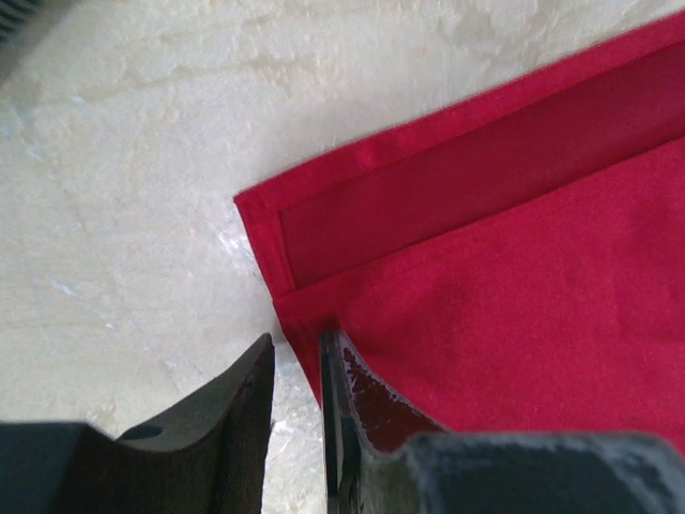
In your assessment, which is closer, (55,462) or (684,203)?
(55,462)

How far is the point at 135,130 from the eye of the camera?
0.14 meters

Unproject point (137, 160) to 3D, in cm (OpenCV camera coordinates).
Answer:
(-6.2, -2.9, 13.8)

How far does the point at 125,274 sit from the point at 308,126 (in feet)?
0.25

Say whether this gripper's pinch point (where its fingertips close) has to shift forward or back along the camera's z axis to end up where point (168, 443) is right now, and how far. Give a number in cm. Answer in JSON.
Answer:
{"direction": "back", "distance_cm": 8.5}

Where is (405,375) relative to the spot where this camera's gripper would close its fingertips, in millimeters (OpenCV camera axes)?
(33, 13, 7)

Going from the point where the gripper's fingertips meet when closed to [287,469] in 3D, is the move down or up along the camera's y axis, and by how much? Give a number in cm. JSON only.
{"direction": "down", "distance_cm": 5.2}

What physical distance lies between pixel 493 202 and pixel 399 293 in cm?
4.0

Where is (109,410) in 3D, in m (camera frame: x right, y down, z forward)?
(-0.085, 0.056, 0.164)

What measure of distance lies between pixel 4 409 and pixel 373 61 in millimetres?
179

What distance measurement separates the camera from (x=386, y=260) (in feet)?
0.48

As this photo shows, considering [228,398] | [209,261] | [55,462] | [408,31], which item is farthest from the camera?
[209,261]

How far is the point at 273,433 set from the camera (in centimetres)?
16.3

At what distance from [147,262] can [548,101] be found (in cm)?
13.0

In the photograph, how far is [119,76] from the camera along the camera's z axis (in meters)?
0.13

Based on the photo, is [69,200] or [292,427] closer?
[69,200]

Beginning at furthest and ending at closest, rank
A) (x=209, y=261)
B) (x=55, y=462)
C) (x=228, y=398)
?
1. (x=209, y=261)
2. (x=228, y=398)
3. (x=55, y=462)

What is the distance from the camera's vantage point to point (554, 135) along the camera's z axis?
13.2 cm

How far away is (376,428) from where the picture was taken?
0.08 meters

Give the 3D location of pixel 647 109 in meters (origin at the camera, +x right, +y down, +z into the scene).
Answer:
(0.084, -0.041, 0.129)

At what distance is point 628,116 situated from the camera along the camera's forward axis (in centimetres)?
12.9

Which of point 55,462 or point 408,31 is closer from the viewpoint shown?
point 55,462

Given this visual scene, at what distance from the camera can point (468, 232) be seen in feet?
0.47

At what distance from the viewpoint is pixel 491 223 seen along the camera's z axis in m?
0.14

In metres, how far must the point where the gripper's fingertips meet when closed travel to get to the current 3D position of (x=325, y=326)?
0.008

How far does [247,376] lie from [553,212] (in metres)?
0.10

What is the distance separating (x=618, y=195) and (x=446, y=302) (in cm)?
5.9
